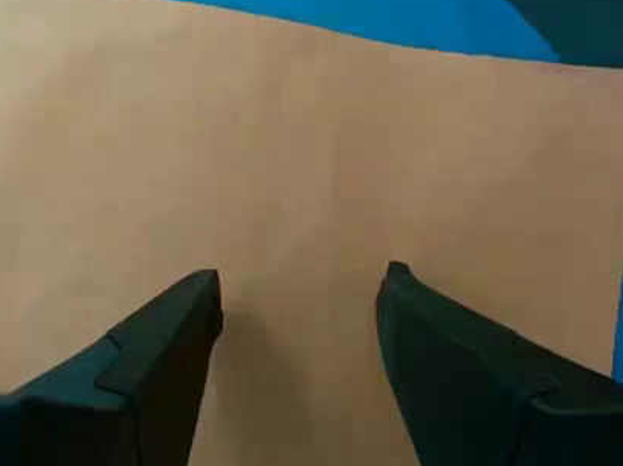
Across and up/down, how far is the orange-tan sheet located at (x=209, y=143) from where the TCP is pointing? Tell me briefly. Just 20 millimeters left and 27 millimeters up.
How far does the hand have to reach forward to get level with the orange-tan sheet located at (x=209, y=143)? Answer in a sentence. It's 32 millimeters.
